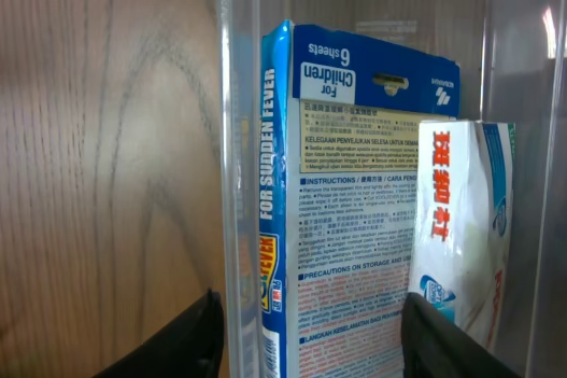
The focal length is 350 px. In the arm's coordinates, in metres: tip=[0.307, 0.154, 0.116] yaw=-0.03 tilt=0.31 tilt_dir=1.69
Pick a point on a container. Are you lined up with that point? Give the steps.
Container: at (548, 54)
Where the gripper would land: (318, 261)
Error right in the picture: about 0.129 m
Error up in the picture: about 0.102 m
Picture right, in the arm's axes = (cos(yaw), sin(yaw)) = (cos(-0.03), sin(-0.03)) = (1.000, -0.030)
Picture up, in the arm's axes = (-sin(yaw), cos(yaw)) = (0.030, 1.000)
Move = error right * picture right + error up * picture up = 0.129 * (1.000, -0.030) + 0.102 * (0.030, 1.000) = (0.132, 0.098) m
New position = tip + move = (0.307, 0.154) + (0.132, 0.098) = (0.439, 0.252) m
Distance to move = sqrt(0.132^2 + 0.098^2) = 0.164 m
Lined up (within 0.02 m)? 0.164 >= 0.02, so no
